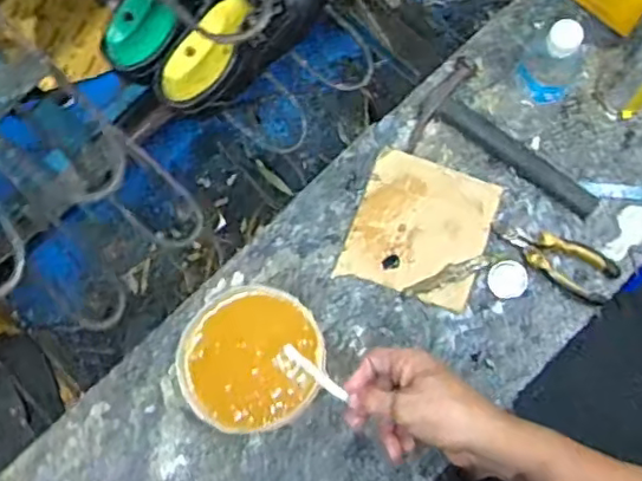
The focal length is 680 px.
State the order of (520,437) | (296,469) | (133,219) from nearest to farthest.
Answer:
1. (520,437)
2. (296,469)
3. (133,219)

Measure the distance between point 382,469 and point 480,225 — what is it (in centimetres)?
29.2

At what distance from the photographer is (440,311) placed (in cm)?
76.2

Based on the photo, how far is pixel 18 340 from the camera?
4.096ft

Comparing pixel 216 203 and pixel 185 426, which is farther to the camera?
pixel 216 203

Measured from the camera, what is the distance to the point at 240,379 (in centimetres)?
72.6

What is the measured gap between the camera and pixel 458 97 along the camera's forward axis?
82.2 centimetres

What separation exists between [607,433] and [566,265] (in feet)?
2.95

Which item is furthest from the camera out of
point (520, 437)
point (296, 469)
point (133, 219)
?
point (133, 219)

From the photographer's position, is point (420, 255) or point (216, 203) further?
point (216, 203)

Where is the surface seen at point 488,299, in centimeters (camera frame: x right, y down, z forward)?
(19.0, 6.7, 76.1)

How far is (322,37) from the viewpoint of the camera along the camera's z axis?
1571mm

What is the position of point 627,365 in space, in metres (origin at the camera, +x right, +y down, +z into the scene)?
(0.659, 0.270, 1.441)

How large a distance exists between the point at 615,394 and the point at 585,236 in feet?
2.76

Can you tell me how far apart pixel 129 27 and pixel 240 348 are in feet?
1.21

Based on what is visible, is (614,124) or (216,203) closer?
(614,124)

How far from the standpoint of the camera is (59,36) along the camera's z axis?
153.2 cm

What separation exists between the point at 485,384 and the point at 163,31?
0.53m

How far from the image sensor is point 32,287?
139.3cm

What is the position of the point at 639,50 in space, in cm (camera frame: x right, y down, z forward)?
(36.4, -21.8, 76.0)

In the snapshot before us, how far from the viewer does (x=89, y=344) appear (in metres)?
1.45

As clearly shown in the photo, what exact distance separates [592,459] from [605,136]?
0.43 m

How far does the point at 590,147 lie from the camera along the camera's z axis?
0.80 m
